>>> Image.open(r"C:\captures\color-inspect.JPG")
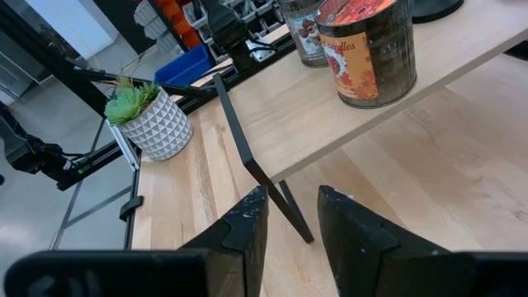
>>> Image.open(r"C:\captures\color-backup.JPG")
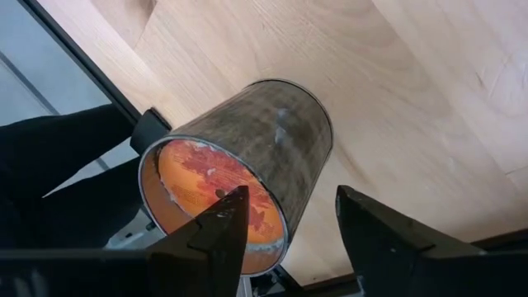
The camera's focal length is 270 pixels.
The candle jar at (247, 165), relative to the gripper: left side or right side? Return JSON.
{"value": "left"}
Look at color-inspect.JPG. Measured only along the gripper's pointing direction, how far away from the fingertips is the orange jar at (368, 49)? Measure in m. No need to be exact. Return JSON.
{"value_m": 0.13}
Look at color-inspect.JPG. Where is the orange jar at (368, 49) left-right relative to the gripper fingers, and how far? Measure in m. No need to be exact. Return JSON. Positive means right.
{"right_m": 0.07}
